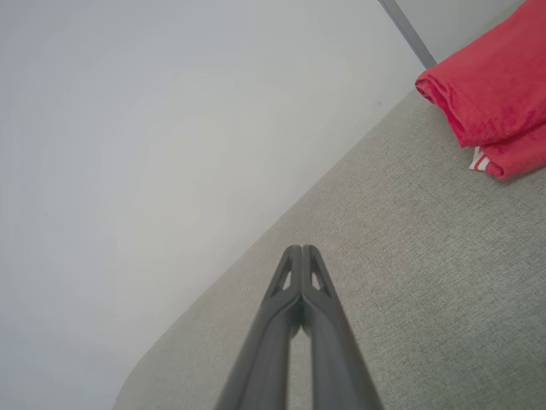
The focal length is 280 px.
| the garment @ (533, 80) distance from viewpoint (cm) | 16.3 |
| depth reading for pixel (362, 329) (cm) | 19.6 |
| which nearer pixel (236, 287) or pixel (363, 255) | pixel (363, 255) |
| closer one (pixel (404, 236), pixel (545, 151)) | pixel (545, 151) |
